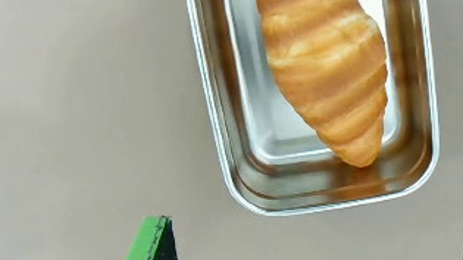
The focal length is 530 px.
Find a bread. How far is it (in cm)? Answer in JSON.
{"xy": [324, 44], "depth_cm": 29.6}
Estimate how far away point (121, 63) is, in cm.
34.2
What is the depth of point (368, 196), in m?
0.322
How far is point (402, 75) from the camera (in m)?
0.342
